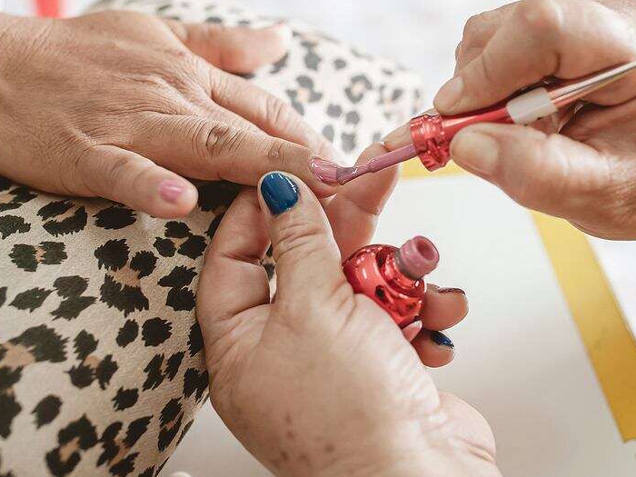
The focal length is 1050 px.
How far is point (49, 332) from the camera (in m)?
0.451
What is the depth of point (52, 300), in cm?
46.0
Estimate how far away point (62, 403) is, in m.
0.439
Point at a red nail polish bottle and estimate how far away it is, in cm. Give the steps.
Pixel: (394, 275)
Edges: (343, 272), (434, 269)
Size in pixels = √((434 − 343)² + (272 − 269)²) = 91 px
True size ≈ 4.0 cm
Distance = focal length × true size / size in pixels = 1050 × 4.0 / 91 = 46.2 cm
